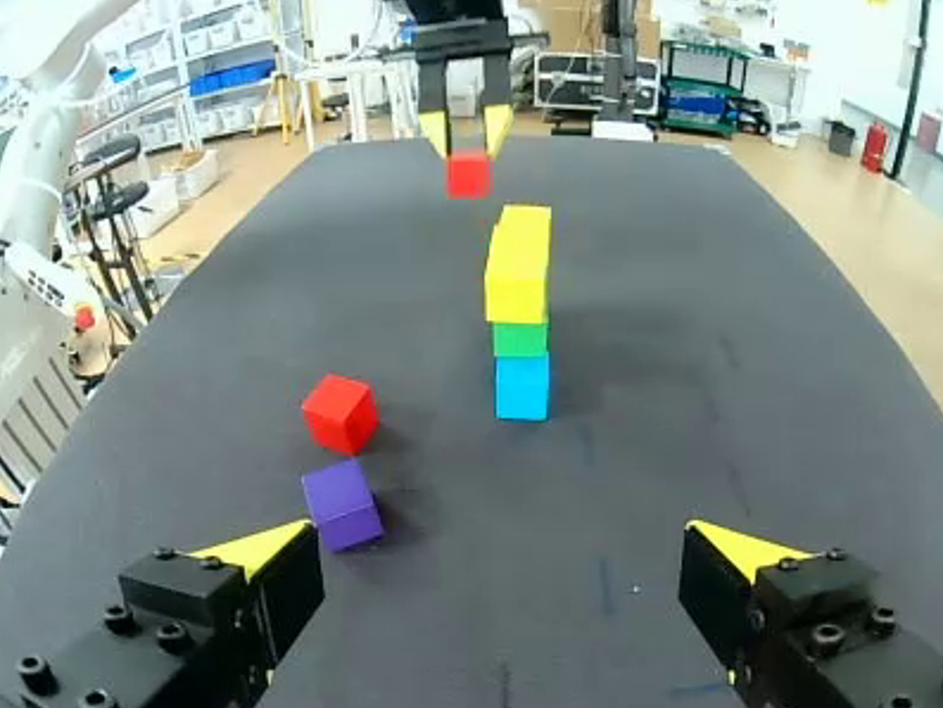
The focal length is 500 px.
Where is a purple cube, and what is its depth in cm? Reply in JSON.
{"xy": [338, 490], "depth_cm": 21.7}
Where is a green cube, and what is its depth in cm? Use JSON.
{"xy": [516, 340], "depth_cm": 27.9}
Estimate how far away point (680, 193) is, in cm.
57.6
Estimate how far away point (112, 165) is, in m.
1.204
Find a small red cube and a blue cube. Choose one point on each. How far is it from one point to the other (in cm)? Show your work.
Small red cube: at (469, 169), depth ≈ 35.1 cm
Blue cube: at (521, 395), depth ≈ 28.9 cm
Difference across the image ≈ 16.4 cm
Depth difference = 35.1 - 28.9 = 6.2 cm
Distance = √(difference across the image² + depth difference²) = √(16.4² + 6.2²) = 17.5 cm
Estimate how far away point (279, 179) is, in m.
2.784
